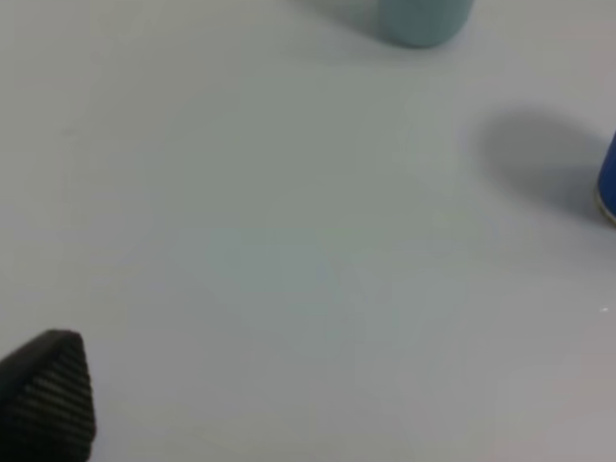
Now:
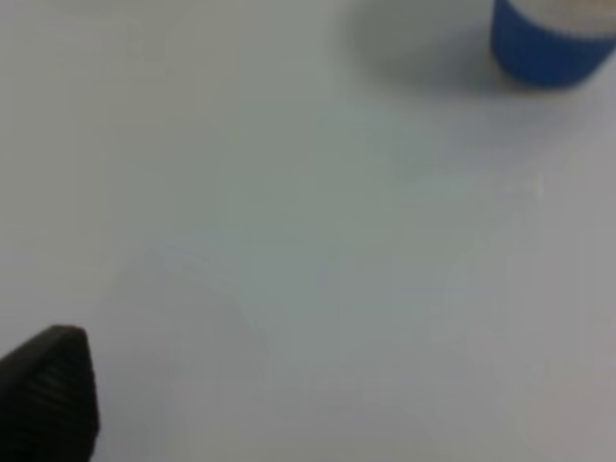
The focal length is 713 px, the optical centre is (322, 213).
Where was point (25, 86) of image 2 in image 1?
[227, 104]
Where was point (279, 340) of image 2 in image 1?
[364, 327]
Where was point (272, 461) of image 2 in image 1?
[334, 411]
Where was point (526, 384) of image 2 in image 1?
[562, 425]
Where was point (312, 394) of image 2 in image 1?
[380, 373]
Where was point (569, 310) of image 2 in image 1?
[612, 382]
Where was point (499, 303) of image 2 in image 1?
[554, 358]
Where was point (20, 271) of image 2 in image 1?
[183, 219]
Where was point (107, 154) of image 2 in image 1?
[273, 163]
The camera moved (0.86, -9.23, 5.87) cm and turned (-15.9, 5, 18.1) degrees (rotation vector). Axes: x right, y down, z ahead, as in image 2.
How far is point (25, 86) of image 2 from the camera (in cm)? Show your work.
Same point in image 1: (227, 104)
Lens distortion: small
Without the rotation = (227, 104) rotated by (15.9, -5, -18.1) degrees = (88, -63)
Disparity in y = -63 - 86 = -149 px
Pixels from centre = -63 - 213 = -276 px
Depth = (focal length × move down - pixels from centre × move ahead) / disparity = (713 × (-9.23) - (-276) × 5.87) / (-149) = (-6580.99 - (-1620.12)) / (-149) = -4960.87 / (-149) = 33.3 cm
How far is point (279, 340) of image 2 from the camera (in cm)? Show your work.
Same point in image 1: (364, 327)
Lens distortion: small
Without the rotation = (364, 327) rotated by (15.9, -5, -18.1) degrees = (304, 122)
Disparity in y = 122 - 340 = -218 px
Pixels from centre = 122 - 213 = -91 px
Depth = (focal length × move down - pixels from centre × move ahead) / disparity = (713 × (-9.23) - (-91) × 5.87) / (-218) = (-6580.99 - (-534.17)) / (-218) = -6046.82 / (-218) = 27.7 cm
